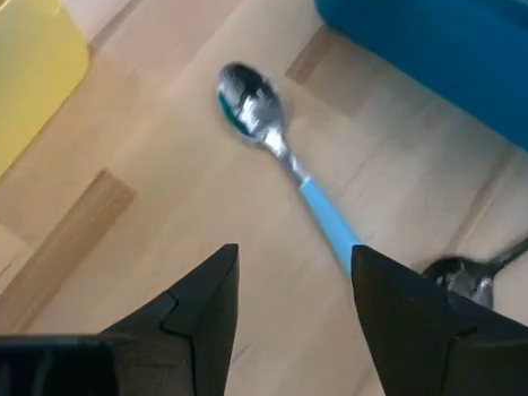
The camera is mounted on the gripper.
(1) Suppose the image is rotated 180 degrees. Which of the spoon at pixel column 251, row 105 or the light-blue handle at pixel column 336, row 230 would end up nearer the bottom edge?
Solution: the spoon
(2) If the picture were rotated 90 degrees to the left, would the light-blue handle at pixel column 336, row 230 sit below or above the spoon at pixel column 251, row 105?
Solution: above
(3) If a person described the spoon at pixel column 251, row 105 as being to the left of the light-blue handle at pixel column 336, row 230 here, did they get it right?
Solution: yes
